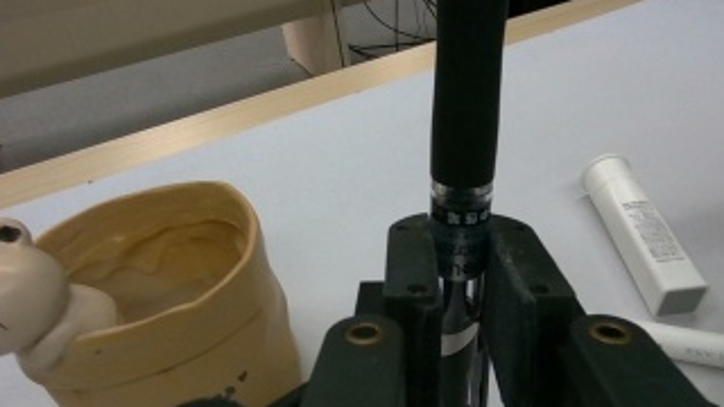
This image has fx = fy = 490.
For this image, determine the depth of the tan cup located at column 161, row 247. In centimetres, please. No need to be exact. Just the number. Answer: 19
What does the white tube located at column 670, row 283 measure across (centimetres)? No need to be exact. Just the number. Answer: 2
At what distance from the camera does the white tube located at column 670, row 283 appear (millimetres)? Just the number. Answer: 200
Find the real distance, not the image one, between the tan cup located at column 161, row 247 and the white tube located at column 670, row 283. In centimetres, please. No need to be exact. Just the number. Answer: 20
